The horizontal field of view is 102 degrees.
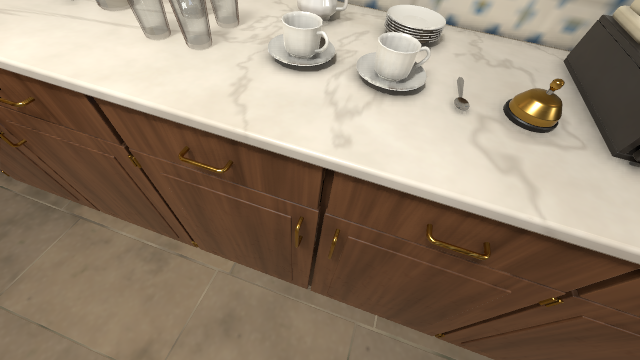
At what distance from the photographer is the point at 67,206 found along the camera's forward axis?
1.287m

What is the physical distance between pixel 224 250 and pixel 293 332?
0.427 metres

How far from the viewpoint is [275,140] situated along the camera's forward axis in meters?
0.418

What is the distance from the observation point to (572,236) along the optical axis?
36.2cm

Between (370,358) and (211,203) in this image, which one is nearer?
(211,203)

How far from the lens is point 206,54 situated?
55.6 cm

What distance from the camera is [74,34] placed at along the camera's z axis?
1.847 feet

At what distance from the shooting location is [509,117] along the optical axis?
0.497m

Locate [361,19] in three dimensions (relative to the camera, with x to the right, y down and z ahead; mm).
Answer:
(116, -450, 732)

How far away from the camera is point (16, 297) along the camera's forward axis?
1.034 meters

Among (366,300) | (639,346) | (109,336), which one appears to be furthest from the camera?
(109,336)

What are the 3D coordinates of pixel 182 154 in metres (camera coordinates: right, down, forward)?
(-0.276, -0.051, 0.524)

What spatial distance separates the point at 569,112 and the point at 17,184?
2217mm

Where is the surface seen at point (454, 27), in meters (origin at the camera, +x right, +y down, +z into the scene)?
(0.386, -0.438, 0.749)

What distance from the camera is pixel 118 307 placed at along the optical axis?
3.416 feet

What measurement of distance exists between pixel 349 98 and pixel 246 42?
0.966 feet

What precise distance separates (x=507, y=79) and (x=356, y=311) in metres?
0.972

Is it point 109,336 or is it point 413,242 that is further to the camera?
point 109,336

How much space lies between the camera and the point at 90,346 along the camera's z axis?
3.145ft

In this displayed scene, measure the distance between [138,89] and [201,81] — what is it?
4.20 inches

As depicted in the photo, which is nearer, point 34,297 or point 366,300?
point 366,300

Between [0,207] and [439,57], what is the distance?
1.977 meters

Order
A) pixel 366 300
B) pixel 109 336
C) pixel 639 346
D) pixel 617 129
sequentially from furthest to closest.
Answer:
pixel 109 336
pixel 366 300
pixel 639 346
pixel 617 129
